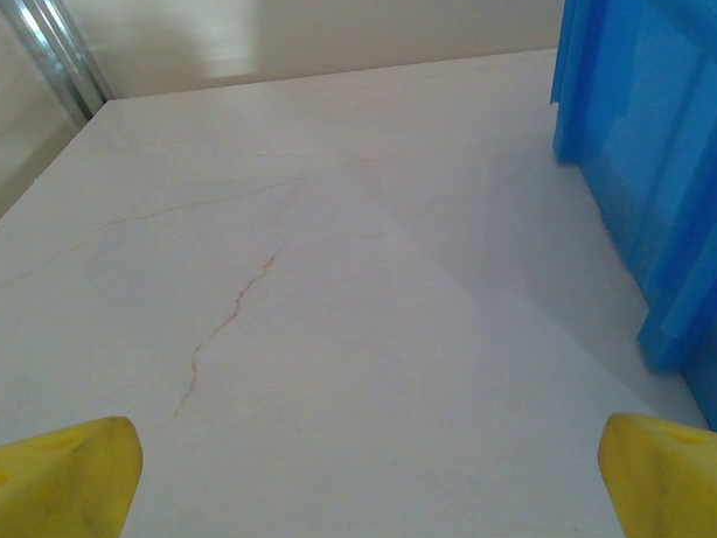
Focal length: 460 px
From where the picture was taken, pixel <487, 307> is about 0.202 m away.
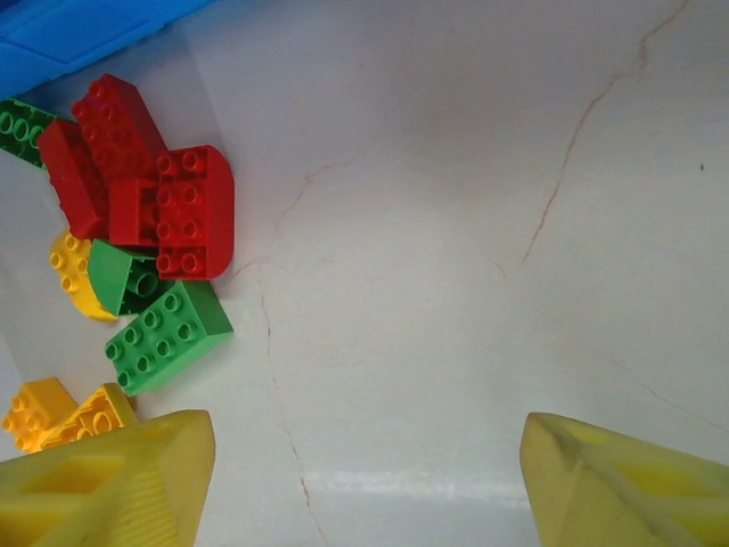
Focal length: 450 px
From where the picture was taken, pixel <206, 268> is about 0.208 m away.
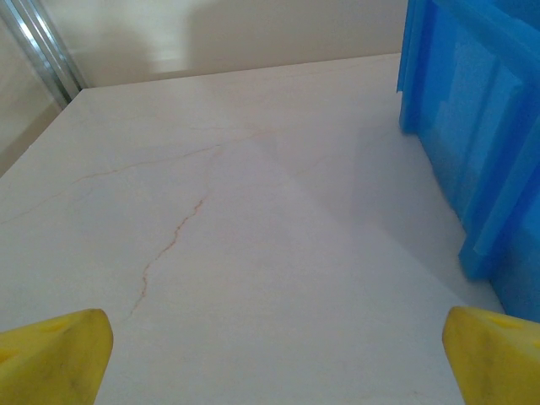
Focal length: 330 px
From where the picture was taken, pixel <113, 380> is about 0.163 m away.
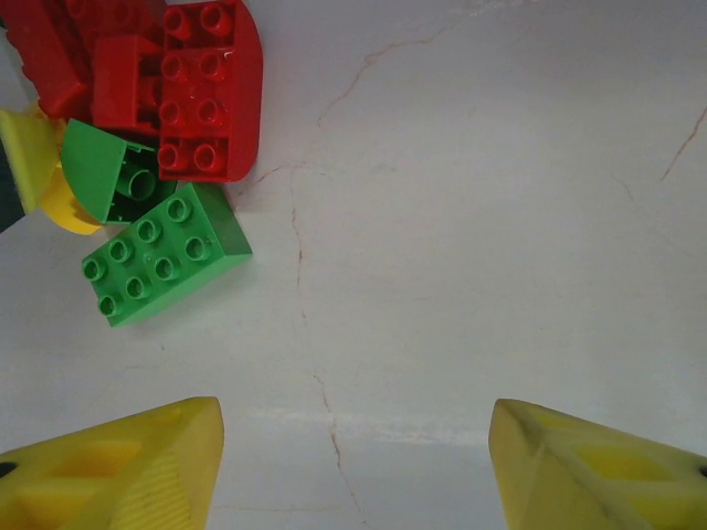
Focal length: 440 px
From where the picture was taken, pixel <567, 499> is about 0.063 m away.
